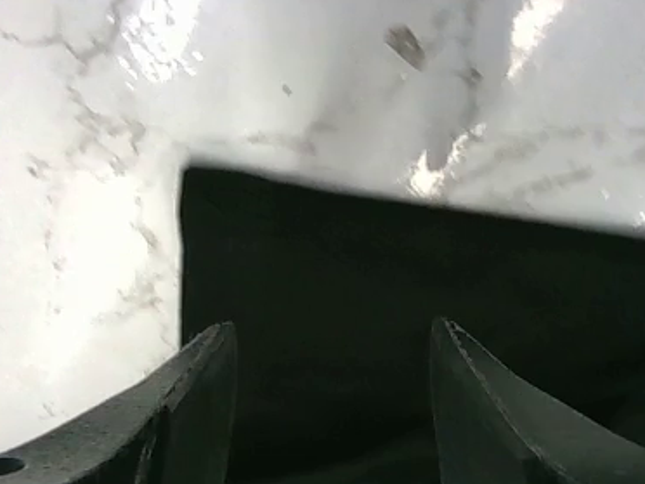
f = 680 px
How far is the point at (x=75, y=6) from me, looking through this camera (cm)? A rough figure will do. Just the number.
15
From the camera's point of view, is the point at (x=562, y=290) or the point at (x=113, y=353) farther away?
point at (x=113, y=353)
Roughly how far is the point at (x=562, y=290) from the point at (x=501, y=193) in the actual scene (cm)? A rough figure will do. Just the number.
3
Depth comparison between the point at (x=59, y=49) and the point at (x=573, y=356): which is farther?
point at (x=573, y=356)
